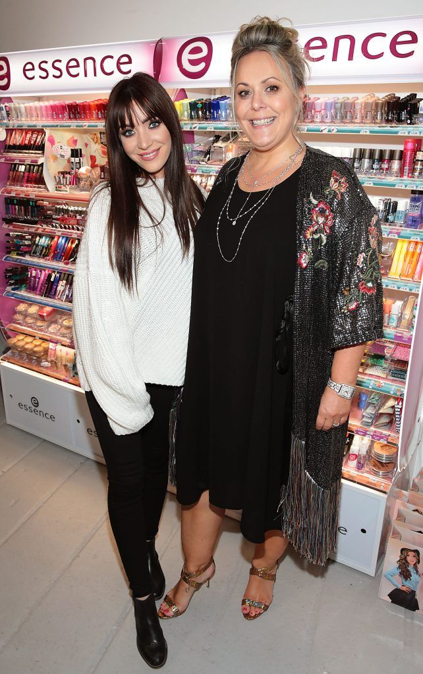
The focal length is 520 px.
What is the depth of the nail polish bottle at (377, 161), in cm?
192.1
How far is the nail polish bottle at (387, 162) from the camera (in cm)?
190.5
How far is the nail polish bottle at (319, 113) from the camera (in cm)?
195.9
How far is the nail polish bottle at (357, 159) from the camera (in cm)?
195.1
